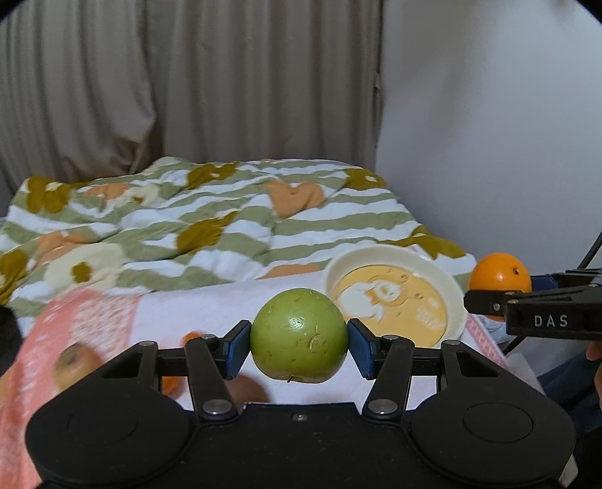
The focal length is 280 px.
How about the green apple, does it exceed 0.08 m across?
No.
At what distance from the camera does the green apple appear? I need it in m.
0.129
